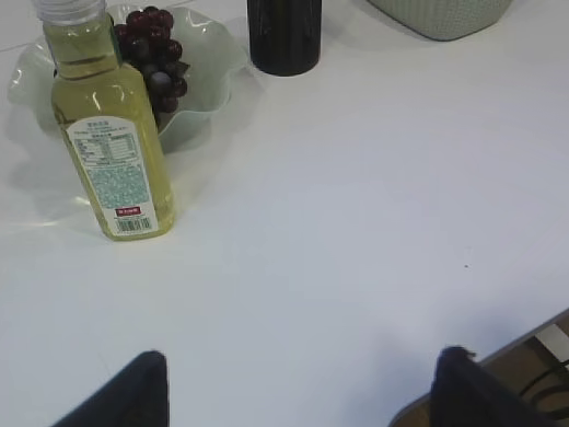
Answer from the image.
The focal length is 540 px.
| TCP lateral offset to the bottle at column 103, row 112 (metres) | left 0.125 |
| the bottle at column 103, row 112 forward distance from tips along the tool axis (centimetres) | 25.7 |
